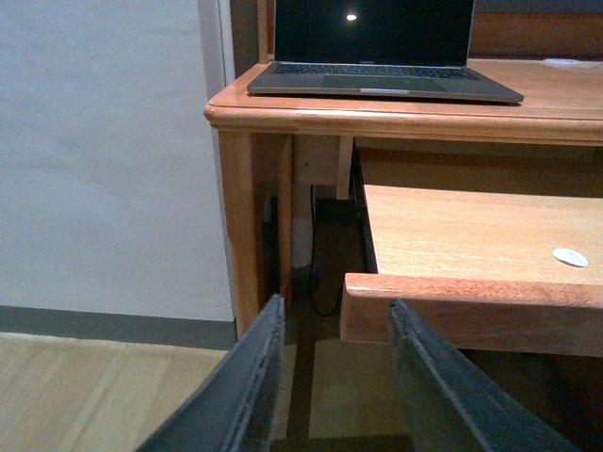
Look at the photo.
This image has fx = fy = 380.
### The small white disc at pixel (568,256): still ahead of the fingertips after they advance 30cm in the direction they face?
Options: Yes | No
No

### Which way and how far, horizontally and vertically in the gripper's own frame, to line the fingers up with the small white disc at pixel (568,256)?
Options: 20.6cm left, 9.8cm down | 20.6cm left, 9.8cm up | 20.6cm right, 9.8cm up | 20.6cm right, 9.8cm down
20.6cm right, 9.8cm down

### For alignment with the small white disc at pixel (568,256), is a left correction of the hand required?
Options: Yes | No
No

